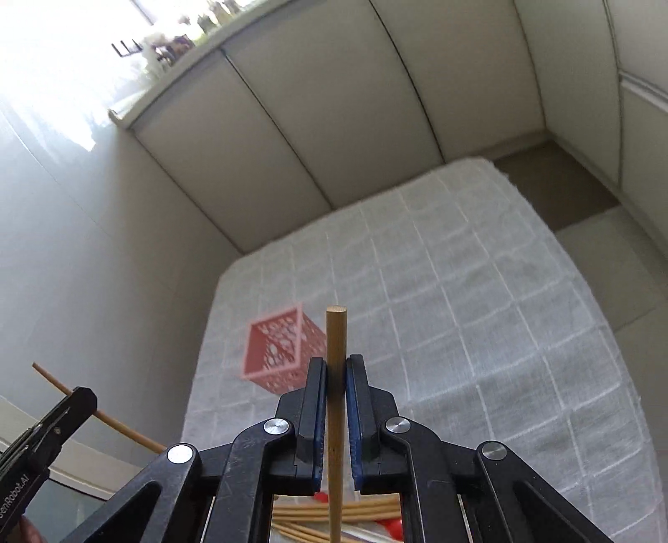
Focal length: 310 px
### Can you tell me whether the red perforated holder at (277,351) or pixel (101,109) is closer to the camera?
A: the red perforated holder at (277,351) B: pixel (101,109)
A

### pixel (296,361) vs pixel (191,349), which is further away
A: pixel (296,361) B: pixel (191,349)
B

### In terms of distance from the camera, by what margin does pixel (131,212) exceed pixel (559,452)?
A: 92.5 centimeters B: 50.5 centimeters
B

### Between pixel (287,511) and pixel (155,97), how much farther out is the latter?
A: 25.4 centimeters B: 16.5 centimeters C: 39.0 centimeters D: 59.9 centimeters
C

